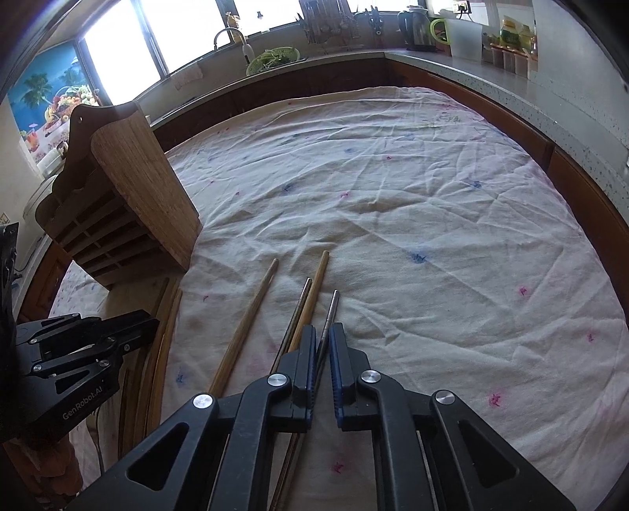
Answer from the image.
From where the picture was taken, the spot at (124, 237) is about 5.8 in away.
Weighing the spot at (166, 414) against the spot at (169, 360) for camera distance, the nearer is the spot at (166, 414).
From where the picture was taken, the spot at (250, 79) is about 31.3 in away.
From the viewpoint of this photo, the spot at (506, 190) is 6.0 in away.
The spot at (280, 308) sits 5.6 in from the camera.
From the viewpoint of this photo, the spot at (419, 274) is 5.3 in away.
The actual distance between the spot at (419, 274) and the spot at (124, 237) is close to 8.6 in.
